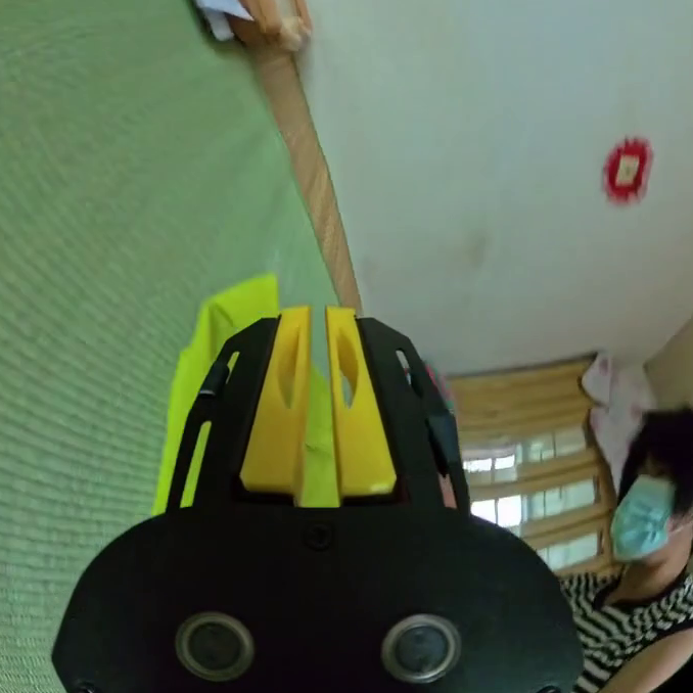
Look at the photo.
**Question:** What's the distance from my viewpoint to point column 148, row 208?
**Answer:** It's 15.1 centimetres away.

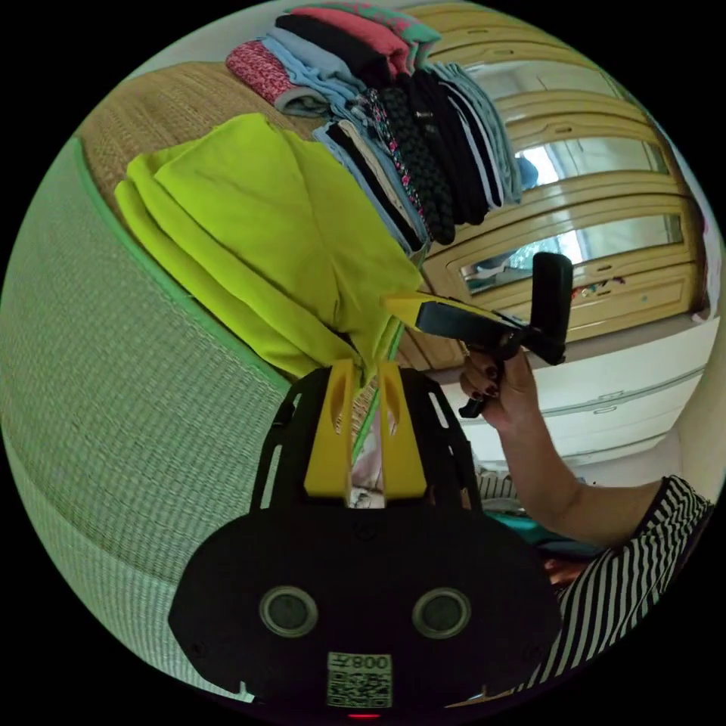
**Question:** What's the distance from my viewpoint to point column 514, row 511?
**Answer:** It's 54.2 centimetres away.

